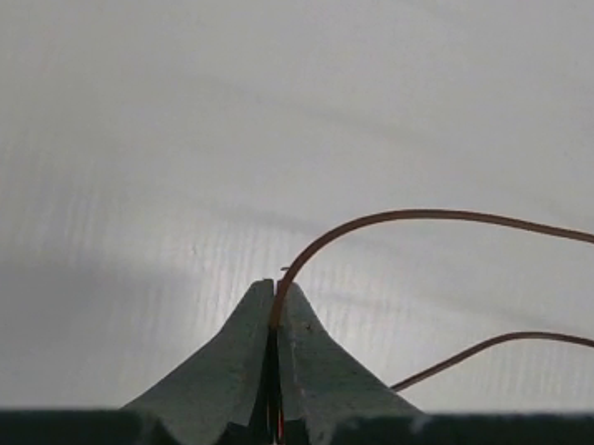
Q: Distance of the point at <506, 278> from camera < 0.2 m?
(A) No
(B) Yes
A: (A)
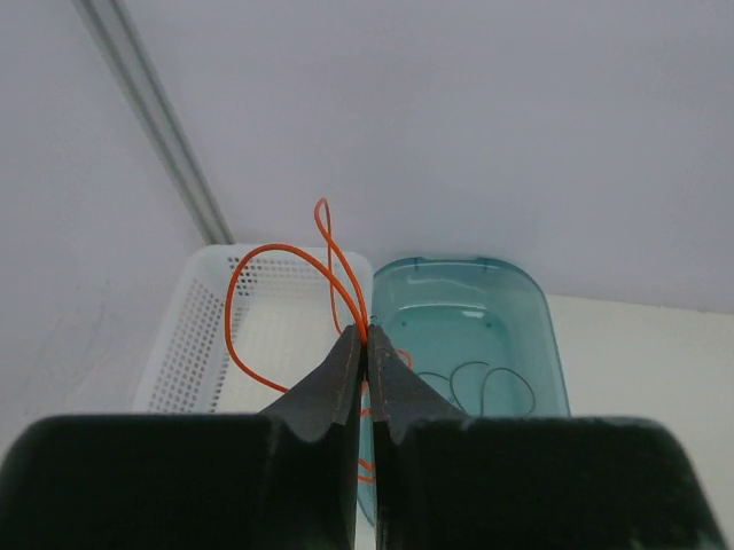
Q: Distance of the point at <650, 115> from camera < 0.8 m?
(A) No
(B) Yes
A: (B)
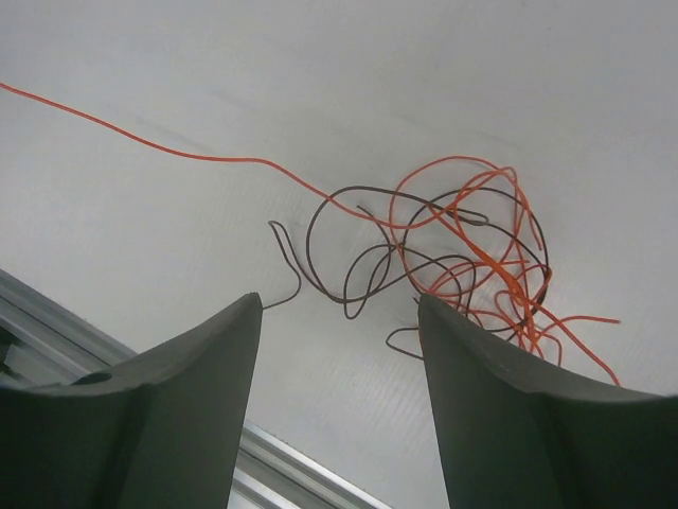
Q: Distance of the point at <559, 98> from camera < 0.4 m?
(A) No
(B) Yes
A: (B)
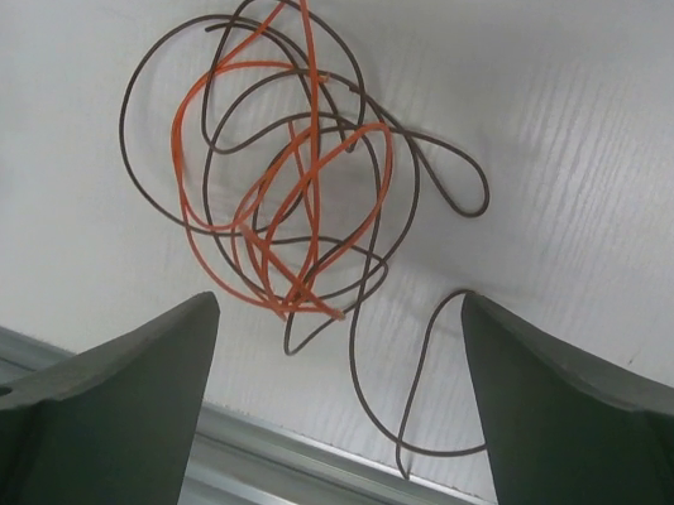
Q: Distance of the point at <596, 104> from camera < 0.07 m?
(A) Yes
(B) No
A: (B)
